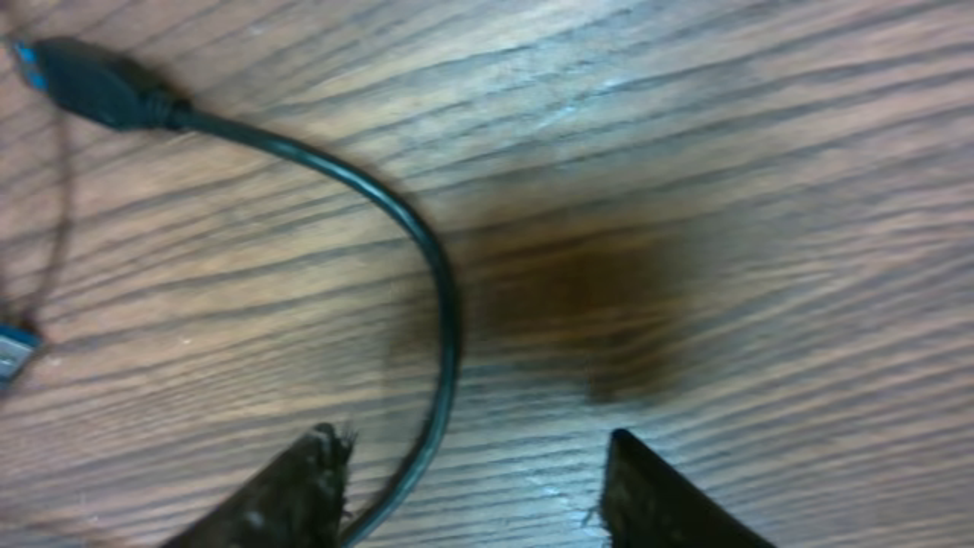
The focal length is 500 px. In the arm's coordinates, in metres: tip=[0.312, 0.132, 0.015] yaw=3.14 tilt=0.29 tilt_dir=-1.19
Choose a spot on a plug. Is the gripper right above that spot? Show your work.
Plug: pixel (93, 81)
Where the gripper would land: (494, 400)
Offset right in the picture ≈ -0.091 m
Offset up in the picture ≈ 0.074 m
Picture right, in the arm's axes = (cos(yaw), sin(yaw)) = (cos(3.14), sin(3.14)) = (-1.000, 0.002)
Picture up, in the arm's axes = (-sin(yaw), cos(yaw)) = (-0.002, -1.000)
Move = offset right × picture right + offset up × picture up = -0.091 × (-1.000, 0.002) + 0.074 × (-0.002, -1.000) = (0.091, -0.074) m
Goal = tip + move = (0.312, 0.132) + (0.091, -0.074) = (0.403, 0.058) m
Distance to move = √(0.091² + (-0.074)²) = 0.117 m
Lined up (within 0.02 m)? 0.117 ≥ 0.02, so no
